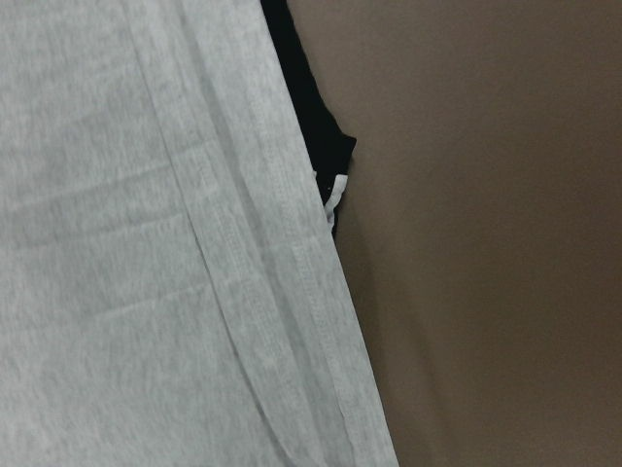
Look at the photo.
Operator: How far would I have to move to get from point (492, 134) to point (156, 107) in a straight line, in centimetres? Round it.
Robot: 18 centimetres.
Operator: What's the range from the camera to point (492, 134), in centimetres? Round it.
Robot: 24 centimetres.
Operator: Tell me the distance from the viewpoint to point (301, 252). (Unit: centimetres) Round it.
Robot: 23 centimetres.
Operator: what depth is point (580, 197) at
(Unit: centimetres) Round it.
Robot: 24 centimetres.
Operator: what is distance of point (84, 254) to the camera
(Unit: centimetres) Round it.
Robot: 23 centimetres.
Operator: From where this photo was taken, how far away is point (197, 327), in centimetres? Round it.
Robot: 23 centimetres.
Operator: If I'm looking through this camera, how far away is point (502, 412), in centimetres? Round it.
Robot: 23 centimetres.
